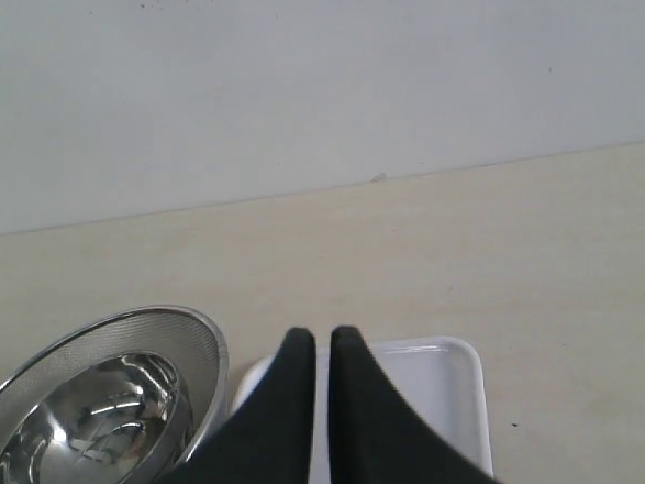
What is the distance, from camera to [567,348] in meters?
0.41

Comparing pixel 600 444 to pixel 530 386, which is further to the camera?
pixel 530 386

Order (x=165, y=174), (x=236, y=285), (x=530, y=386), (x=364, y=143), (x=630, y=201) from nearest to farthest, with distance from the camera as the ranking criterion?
1. (x=530, y=386)
2. (x=630, y=201)
3. (x=236, y=285)
4. (x=364, y=143)
5. (x=165, y=174)

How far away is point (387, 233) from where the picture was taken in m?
0.61

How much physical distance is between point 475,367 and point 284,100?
41.1cm

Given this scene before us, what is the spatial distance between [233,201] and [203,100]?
0.520ft

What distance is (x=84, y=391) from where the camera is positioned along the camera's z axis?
1.420 ft

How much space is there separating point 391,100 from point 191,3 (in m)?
0.26

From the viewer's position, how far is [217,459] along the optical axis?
0.07m

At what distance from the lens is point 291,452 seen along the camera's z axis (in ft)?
0.23

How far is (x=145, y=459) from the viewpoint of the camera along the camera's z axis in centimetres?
34.1

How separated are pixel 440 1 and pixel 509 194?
219 mm

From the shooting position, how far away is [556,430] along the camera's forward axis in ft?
1.18

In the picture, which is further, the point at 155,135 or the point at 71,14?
the point at 155,135

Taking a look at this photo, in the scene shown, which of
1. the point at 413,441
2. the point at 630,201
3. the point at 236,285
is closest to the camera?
the point at 413,441

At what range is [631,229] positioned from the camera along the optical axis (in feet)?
1.61

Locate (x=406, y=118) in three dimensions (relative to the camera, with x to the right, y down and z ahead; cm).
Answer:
(10.1, -14.9, 64.8)

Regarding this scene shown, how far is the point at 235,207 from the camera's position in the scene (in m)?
0.79

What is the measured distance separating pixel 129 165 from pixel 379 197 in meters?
0.38

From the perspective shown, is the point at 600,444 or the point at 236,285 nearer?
the point at 600,444

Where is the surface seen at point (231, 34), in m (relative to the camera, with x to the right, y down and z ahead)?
(-0.108, -0.245, 0.635)

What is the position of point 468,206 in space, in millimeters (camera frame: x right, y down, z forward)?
(164, -40, 605)

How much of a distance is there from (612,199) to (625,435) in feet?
0.89
